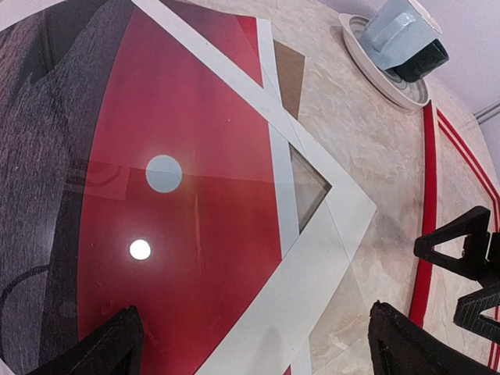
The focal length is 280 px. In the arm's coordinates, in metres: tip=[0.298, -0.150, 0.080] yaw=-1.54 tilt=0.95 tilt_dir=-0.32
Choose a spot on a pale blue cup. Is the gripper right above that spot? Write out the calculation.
Pale blue cup: pixel (403, 27)
Going straight down, the gripper lands at: (204, 315)
Error right in the picture ~ 0.189 m
Error up in the picture ~ 0.281 m
Picture right, in the arm's axes = (cos(yaw), sin(yaw)) = (cos(-1.54), sin(-1.54)) = (0.031, -1.000)
Picture up, in the arm's axes = (-sin(yaw), cos(yaw)) = (1.000, 0.031)
Move = error right * picture right + error up * picture up = 0.189 * (0.031, -1.000) + 0.281 * (1.000, 0.031) = (0.287, -0.180) m
Goal = tip + move = (0.298, -0.150) + (0.287, -0.180) = (0.585, -0.330) m
Distance to move = sqrt(0.287**2 + (-0.180)**2) = 0.339 m
Lined up (within 0.02 m)? 0.339 >= 0.02, so no
